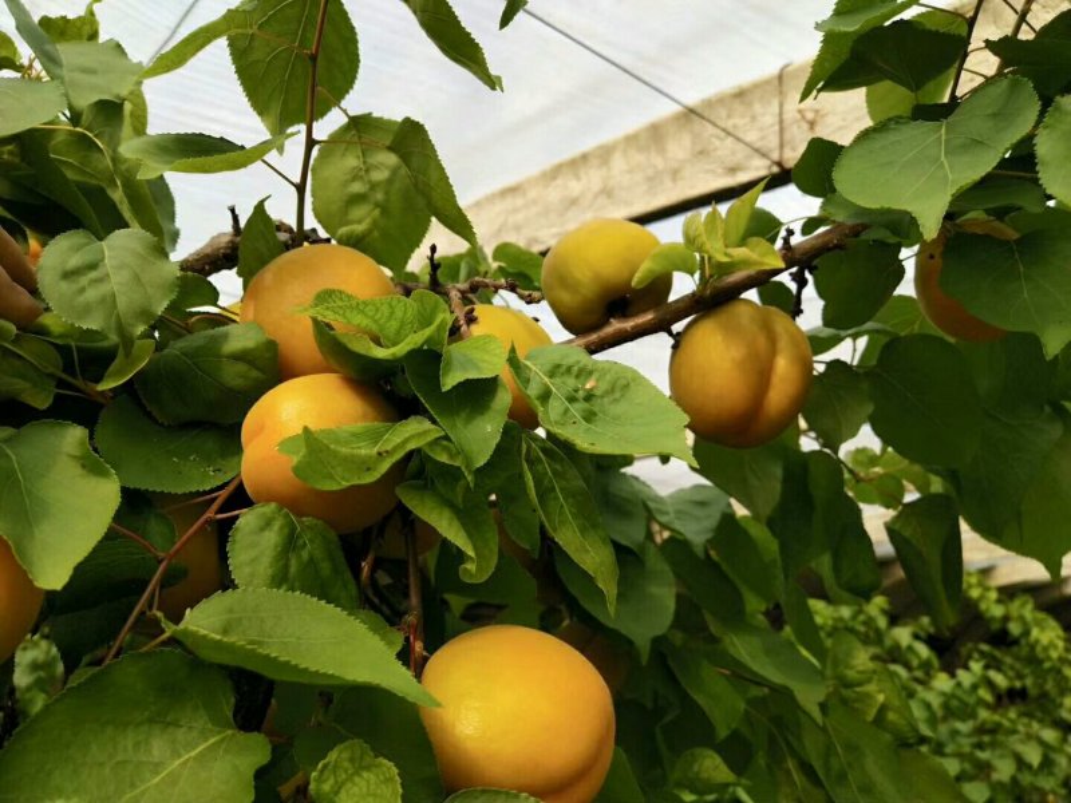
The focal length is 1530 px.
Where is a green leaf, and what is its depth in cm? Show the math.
Location: (295, 640)
Endpoints: (188, 613), (431, 699)
Size in pixels = √((431 − 188)² + (699 − 613)²) = 258 px
Real size ≈ 7.1 cm
Depth = focal length × real size / size in pixels = 1530 × 7.1 / 258 = 42.1 cm
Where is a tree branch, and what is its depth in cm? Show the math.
Location: (712, 293)
Endpoints: (562, 344), (865, 226)
Size in pixels = √((865 − 562)² + (344 − 226)²) = 325 px
Real size ≈ 12.8 cm
Depth = focal length × real size / size in pixels = 1530 × 12.8 / 325 = 60.3 cm
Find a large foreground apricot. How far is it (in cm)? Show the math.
Location: (315, 415)
Endpoints: (277, 386), (360, 527)
Size in pixels = √((360 − 277)² + (527 − 386)²) = 164 px
Real size ≈ 5.2 cm
Depth = focal length × real size / size in pixels = 1530 × 5.2 / 164 = 48.5 cm
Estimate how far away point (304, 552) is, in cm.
47.0
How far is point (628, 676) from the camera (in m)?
0.74
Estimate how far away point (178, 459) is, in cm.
51.5
